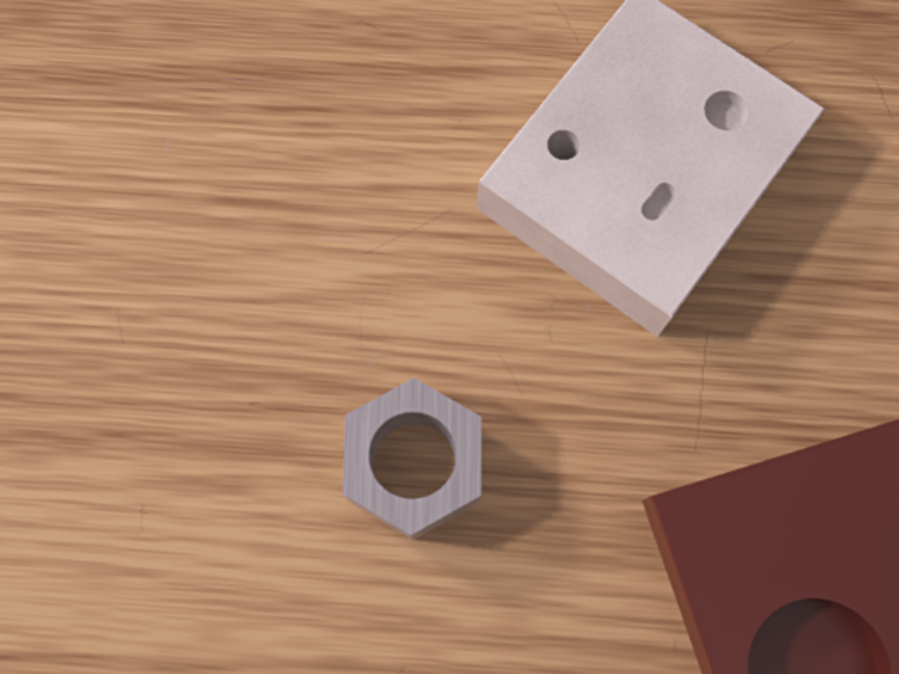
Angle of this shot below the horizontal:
75°
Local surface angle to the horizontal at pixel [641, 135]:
0°
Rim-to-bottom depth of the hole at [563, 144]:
1.5 cm
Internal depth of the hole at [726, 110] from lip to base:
0.5 cm
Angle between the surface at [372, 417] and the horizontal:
1°
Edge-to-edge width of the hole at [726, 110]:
1.1 cm
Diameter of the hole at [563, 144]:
0.8 cm
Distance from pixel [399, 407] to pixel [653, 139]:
9.3 cm
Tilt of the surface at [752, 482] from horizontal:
0°
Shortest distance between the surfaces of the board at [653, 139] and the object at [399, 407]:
4.7 cm
